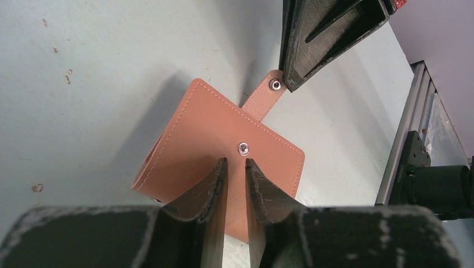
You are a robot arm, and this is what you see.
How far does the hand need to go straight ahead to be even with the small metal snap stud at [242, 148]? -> 15 mm
